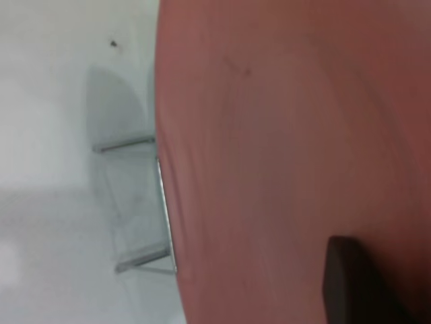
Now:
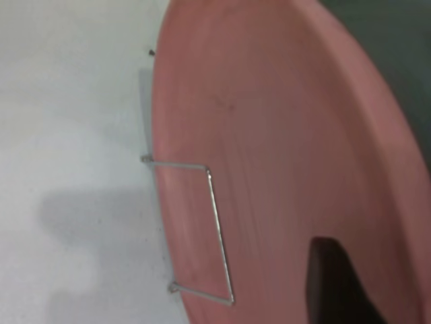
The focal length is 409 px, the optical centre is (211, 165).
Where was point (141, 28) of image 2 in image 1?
[105, 20]
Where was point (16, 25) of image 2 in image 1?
out of view
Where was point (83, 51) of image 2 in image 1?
[49, 36]
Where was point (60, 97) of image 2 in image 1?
[24, 77]
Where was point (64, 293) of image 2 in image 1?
[18, 261]
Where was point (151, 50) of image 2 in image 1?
[114, 42]
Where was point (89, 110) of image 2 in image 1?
[52, 92]
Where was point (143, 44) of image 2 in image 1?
[106, 35]
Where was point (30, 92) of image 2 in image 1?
out of view
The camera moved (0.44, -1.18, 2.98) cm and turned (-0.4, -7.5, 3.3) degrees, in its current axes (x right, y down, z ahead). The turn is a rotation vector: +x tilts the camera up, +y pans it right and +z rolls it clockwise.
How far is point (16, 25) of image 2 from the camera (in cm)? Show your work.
Match in image 1: out of view, so can't triangulate
Depth by eye: about 25.3 cm
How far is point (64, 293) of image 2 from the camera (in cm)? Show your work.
Match in image 1: (18, 261)
Lens distortion: small
With the camera's turn undone = (18, 261) rotated by (0.4, 7.5, -3.3) degrees = (86, 262)
Disparity in y = 262 - 293 = -31 px
Pixels from centre = 262 - 165 = 97 px
Depth = (focal length * move down - pixels from centre * move ahead) / disparity = (409 * (-1.18) - 97 * 2.98) / (-31) = (-482.62 - 289.06) / (-31) = -771.68 / (-31) = 24.9 cm
